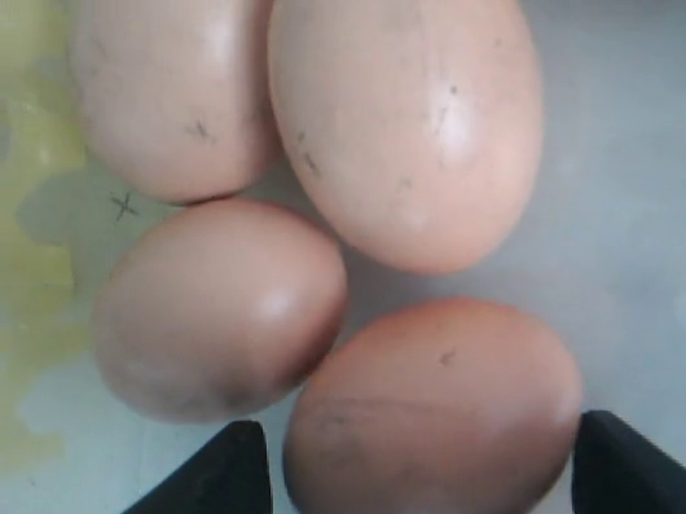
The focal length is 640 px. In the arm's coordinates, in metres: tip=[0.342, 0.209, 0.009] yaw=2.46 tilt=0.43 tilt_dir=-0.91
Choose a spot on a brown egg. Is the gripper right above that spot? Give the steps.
Brown egg: at (220, 311)
Where the gripper would land: (420, 464)
Offset right in the picture ≈ -0.033 m
Offset up in the picture ≈ 0.028 m
Picture right, in the arm's axes = (cos(yaw), sin(yaw)) = (cos(2.46), sin(2.46)) = (-0.777, 0.630)
Picture up, in the arm's axes = (-sin(yaw), cos(yaw)) = (-0.630, -0.777)
Move = offset right × picture right + offset up × picture up = -0.033 × (-0.777, 0.630) + 0.028 × (-0.630, -0.777) = (0.008, -0.043) m
Target = tip + move = (0.342, 0.209) + (0.008, -0.043) = (0.350, 0.166) m
Distance to move = √(0.008² + (-0.043)²) = 0.044 m
Lined up (within 0.02 m)? 0.044 ≥ 0.02, so no
